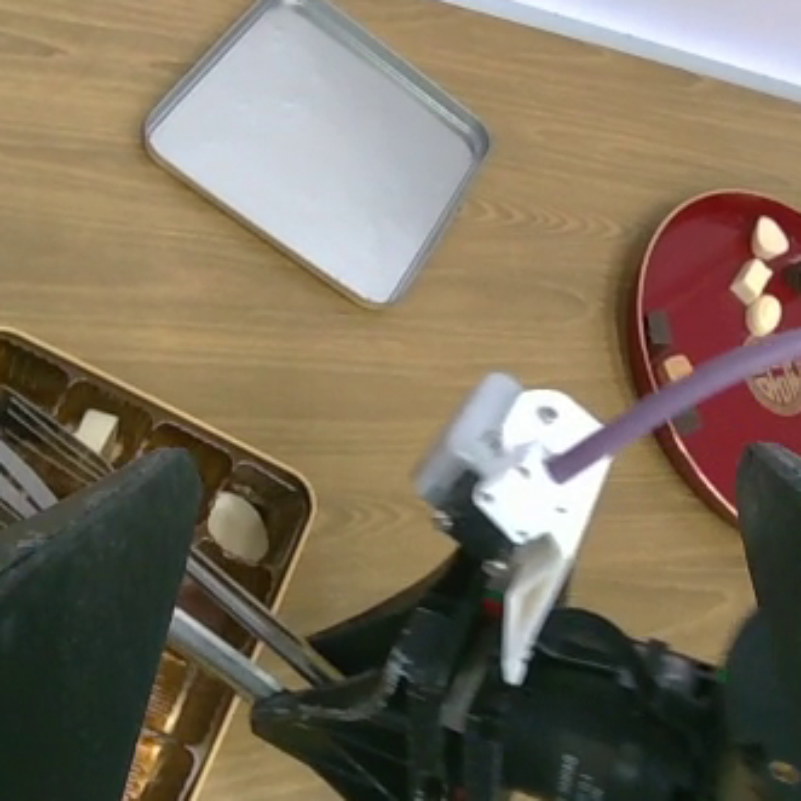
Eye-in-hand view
Set the gripper width for the silver square tray: how wide is it? Best guess: 18.9 centimeters.
How far away does the silver square tray sit from the point where this was shot? 62.3 centimeters.
